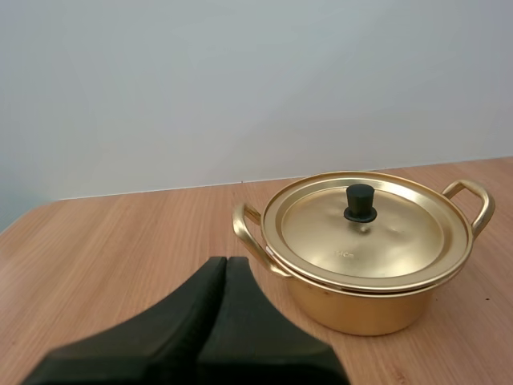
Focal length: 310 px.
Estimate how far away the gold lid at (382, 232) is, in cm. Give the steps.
Actual size: about 16.5 cm
Opposite edges: (262, 227), (473, 236)
Size in the image = sqrt((473 - 262)^2 + (236 - 227)^2) = 211 px
Depth = focal length * actual size / size in the image = 310 * 16.5 / 211 = 24.2 cm
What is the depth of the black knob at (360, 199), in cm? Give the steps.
Actual size: about 3.2 cm
Opposite edges: (360, 184), (360, 222)
Size in the image = 222 - 184 = 38 px
Depth = focal length * actual size / size in the image = 310 * 3.2 / 38 = 26.1 cm
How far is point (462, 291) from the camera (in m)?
0.281
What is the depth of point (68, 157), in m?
0.474
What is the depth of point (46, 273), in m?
0.349
